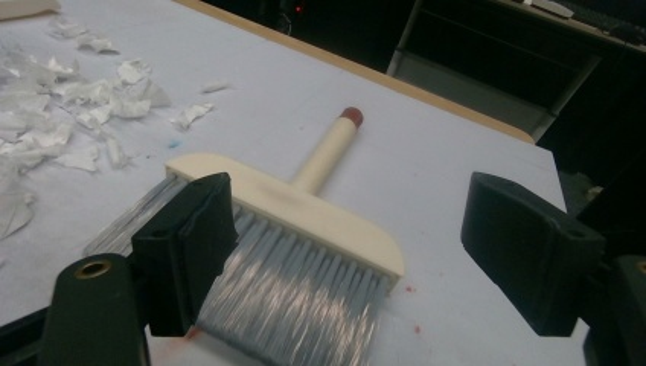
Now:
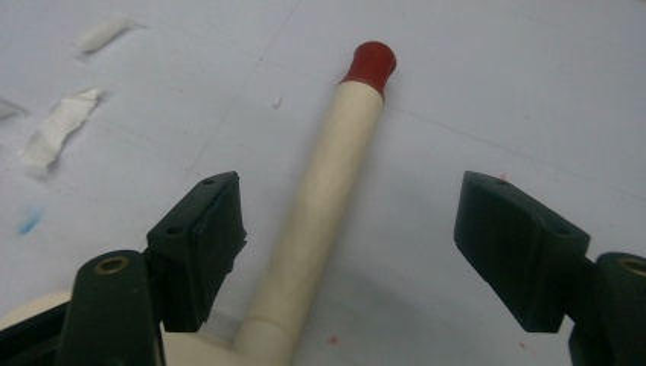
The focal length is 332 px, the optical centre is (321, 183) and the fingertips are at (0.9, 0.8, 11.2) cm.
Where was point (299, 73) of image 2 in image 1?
[313, 117]
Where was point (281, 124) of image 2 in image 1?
[303, 135]
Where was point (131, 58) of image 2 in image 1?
[228, 98]
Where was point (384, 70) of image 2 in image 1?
[358, 118]
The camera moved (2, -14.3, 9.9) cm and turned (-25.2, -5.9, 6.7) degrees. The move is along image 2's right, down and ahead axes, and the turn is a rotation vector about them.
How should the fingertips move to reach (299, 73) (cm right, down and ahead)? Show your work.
Match in image 1: (313, 117)
Lens distortion: small
With the camera's turn undone = (313, 117) rotated by (25.2, 5.9, -6.7) degrees = (330, -63)
Disparity in y = -63 - 73 = -136 px
Pixels from centre = -63 - 183 = -246 px
Depth = (focal length * move down - pixels from centre * move ahead) / disparity = (332 * (-14.3) - (-246) * 9.9) / (-136) = (-4747.6 - (-2435.4)) / (-136) = -2312.2 / (-136) = 17.0 cm
Right of the camera = (x - centre x) * depth / focal length = (299 - 321) * 17.0 / 332 = -1.1 cm
Down from the camera = (y - centre y) * depth / focal length = (73 - 183) * 17.0 / 332 = -5.6 cm
From the fingertips = (right, down, depth) - fingertips = (-1.1, -5.6, 17.0) - (0.9, 0.8, 11.2) = (-2.0, -6.4, 5.8) cm
Is that point where the fingertips would close? no
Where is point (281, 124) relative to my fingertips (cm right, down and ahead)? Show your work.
Match in image 1: (303, 135)
Lens distortion: small
With the camera's turn undone = (303, 135) rotated by (25.2, 5.9, -6.7) degrees = (321, -35)
Disparity in y = -35 - 124 = -159 px
Pixels from centre = -35 - 183 = -218 px
Depth = (focal length * move down - pixels from centre * move ahead) / disparity = (332 * (-14.3) - (-218) * 9.9) / (-159) = (-4747.6 - (-2158.2)) / (-159) = -2589.4 / (-159) = 16.3 cm
Right of the camera = (x - centre x) * depth / focal length = (281 - 321) * 16.3 / 332 = -2.0 cm
Down from the camera = (y - centre y) * depth / focal length = (124 - 183) * 16.3 / 332 = -2.9 cm
From the fingertips = (right, down, depth) - fingertips = (-2.0, -2.9, 16.3) - (0.9, 0.8, 11.2) = (-2.9, -3.7, 5.1) cm
Is that point where the fingertips would close? no
